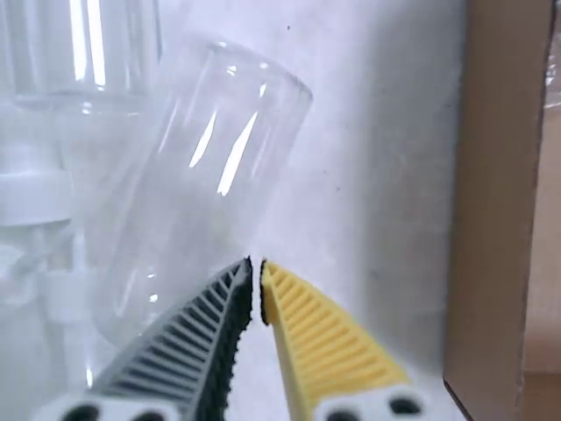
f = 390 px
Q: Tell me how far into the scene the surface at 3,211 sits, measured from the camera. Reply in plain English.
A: Around 14.5 cm.
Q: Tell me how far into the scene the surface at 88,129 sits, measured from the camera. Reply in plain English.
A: Around 14.3 cm.
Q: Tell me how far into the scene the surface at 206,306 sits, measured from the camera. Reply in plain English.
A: Around 10.7 cm.
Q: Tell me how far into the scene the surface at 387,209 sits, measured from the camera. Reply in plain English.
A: Around 14.7 cm.
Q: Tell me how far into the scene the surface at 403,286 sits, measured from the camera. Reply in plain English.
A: Around 15.0 cm.
